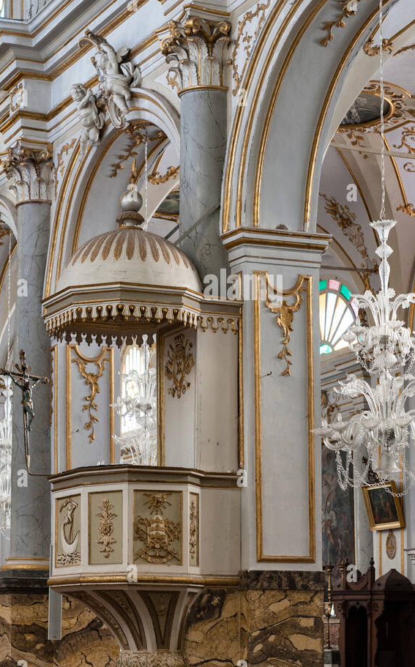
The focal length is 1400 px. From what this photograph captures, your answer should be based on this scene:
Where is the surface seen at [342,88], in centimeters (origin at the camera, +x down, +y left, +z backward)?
(-180, -100, -1030)

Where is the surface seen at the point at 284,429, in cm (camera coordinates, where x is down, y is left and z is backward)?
(68, -55, -997)

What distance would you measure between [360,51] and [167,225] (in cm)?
990

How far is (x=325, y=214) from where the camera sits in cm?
1878

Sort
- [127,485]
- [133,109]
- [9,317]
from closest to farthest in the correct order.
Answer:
[127,485] < [133,109] < [9,317]

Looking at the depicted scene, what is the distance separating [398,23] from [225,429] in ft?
14.6

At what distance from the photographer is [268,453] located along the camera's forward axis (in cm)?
988

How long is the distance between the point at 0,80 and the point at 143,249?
5.34 m

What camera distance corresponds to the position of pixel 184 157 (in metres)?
10.6

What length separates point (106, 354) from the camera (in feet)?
44.8

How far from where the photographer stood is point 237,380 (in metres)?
10.0

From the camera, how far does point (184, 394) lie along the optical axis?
1008cm

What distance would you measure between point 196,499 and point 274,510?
0.58 m

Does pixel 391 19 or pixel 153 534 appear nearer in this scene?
pixel 153 534

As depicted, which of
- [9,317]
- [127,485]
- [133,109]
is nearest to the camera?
[127,485]

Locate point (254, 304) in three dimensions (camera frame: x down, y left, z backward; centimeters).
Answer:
(-20, -34, -1005)

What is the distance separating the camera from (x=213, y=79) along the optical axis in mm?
10535

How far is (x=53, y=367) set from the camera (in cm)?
1357

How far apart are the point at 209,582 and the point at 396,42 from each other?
18.6ft

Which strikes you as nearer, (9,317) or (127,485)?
(127,485)

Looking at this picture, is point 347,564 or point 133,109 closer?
point 133,109

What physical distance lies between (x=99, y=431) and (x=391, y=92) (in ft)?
16.7

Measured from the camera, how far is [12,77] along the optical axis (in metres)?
14.2
